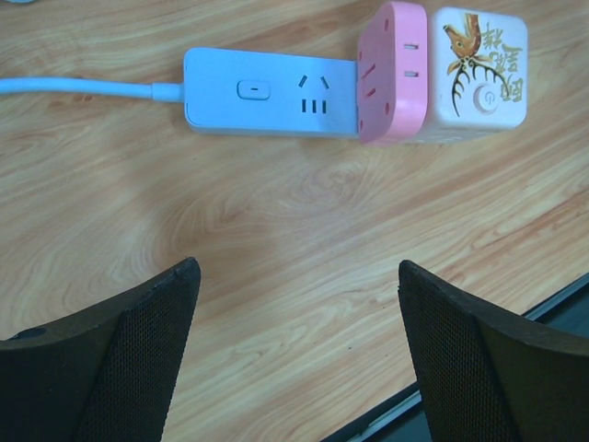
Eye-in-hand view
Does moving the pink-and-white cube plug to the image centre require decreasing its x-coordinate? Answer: Yes
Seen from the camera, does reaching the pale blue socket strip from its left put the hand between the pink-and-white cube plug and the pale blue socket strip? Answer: No
